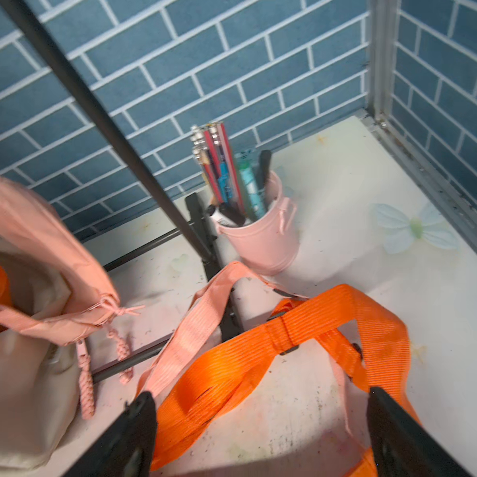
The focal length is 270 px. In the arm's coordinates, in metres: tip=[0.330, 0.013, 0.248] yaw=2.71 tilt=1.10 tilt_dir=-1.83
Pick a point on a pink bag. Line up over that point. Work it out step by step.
Pink bag: at (26, 231)
Spot straight below the gripper: (328, 433)
Error right in the image ≈ -0.326 m
Error up in the image ≈ 0.193 m
Image right, in the arm's axes = (cos(yaw), sin(yaw)) = (cos(2.71), sin(2.71)) = (-0.908, 0.418)
Image up, in the arm's axes = (-sin(yaw), cos(yaw)) = (-0.418, -0.908)
Move = error right * image right + error up * image up = -0.326 * (-0.908, 0.418) + 0.193 * (-0.418, -0.908) = (0.215, -0.312) m
Goal = tip + move = (0.330, 0.013) + (0.215, -0.312) = (0.545, -0.299) m
Length of the move = sqrt(0.215^2 + (-0.312)^2) = 0.379 m
Lined up to begin with (within 0.02 m)? 0.379 >= 0.02, so no
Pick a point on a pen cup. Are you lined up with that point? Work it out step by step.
Pen cup: at (261, 239)
Spot straight below the gripper: (328, 433)
Error right in the image ≈ -0.045 m
Error up in the image ≈ 0.185 m
Image right, in the arm's axes = (cos(yaw), sin(yaw)) = (cos(2.71), sin(2.71)) = (-0.908, 0.418)
Image up, in the arm's axes = (-sin(yaw), cos(yaw)) = (-0.418, -0.908)
Move = error right * image right + error up * image up = -0.045 * (-0.908, 0.418) + 0.185 * (-0.418, -0.908) = (-0.036, -0.187) m
Goal = tip + move = (0.330, 0.013) + (-0.036, -0.187) = (0.294, -0.174) m
Length of the move = sqrt((-0.036)^2 + (-0.187)^2) = 0.190 m
Lined up (within 0.02 m)? 0.190 >= 0.02, so no
